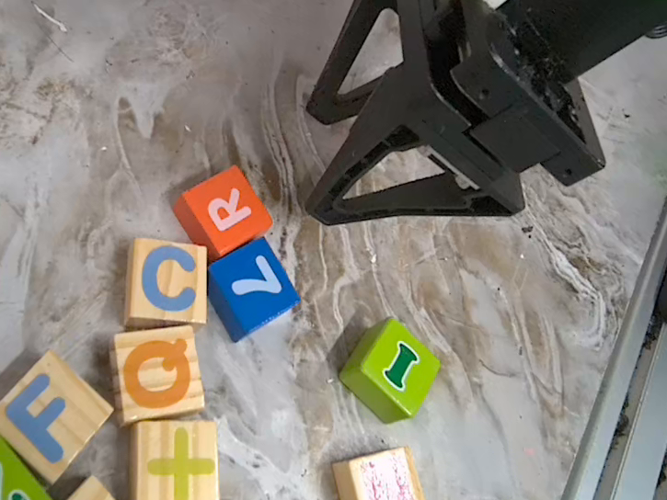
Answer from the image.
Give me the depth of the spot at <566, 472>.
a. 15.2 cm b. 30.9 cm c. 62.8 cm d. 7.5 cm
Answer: b. 30.9 cm
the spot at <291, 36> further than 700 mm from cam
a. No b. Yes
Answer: a. No
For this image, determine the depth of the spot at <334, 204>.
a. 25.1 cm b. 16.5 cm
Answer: a. 25.1 cm
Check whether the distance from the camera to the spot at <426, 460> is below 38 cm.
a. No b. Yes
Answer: b. Yes
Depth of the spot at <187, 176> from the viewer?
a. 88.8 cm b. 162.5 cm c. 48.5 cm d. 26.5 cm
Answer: d. 26.5 cm
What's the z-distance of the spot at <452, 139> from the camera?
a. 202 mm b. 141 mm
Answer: a. 202 mm
